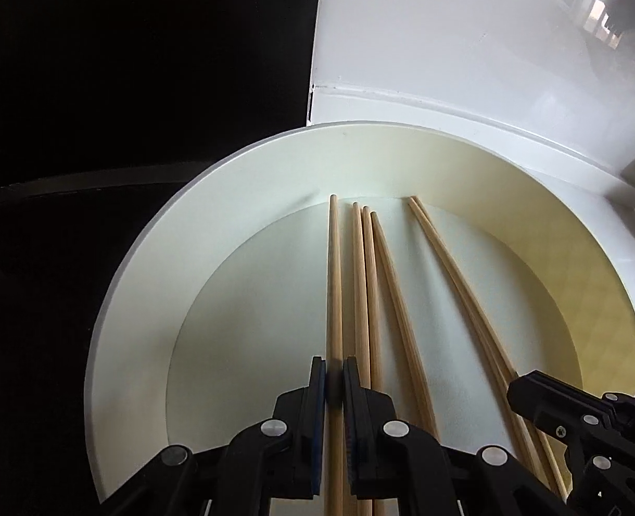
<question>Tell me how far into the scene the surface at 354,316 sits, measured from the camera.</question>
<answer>16.6 cm</answer>
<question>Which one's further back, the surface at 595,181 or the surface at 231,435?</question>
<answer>the surface at 595,181</answer>
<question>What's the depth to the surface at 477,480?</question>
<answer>5.7 cm</answer>
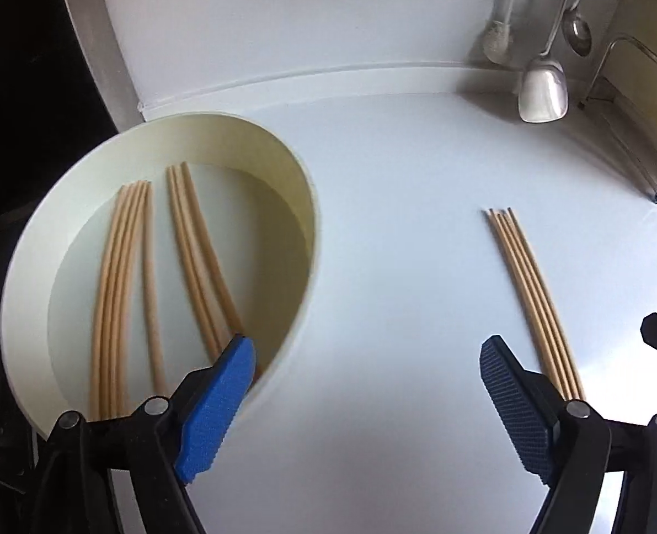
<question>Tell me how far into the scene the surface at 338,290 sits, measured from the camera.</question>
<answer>26.8 cm</answer>
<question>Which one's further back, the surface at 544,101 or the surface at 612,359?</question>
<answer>the surface at 544,101</answer>
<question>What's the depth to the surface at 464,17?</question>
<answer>31.9 cm</answer>
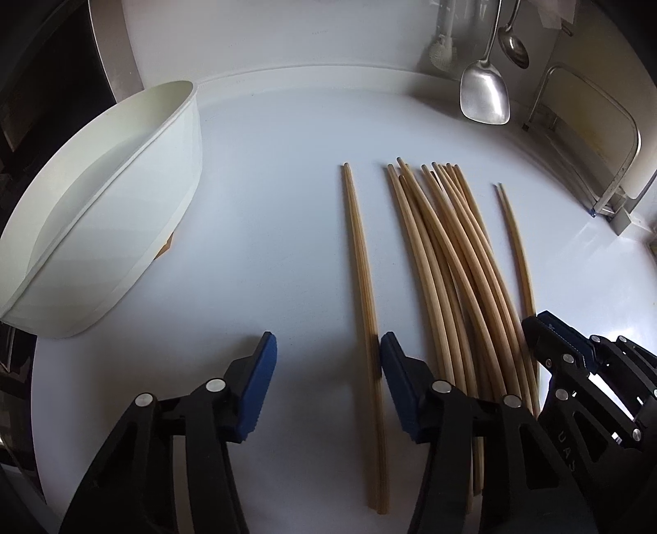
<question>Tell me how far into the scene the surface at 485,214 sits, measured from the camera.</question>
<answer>17.8 cm</answer>
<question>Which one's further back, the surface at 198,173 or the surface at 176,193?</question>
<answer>the surface at 198,173</answer>
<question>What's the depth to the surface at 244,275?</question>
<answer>14.8 cm</answer>
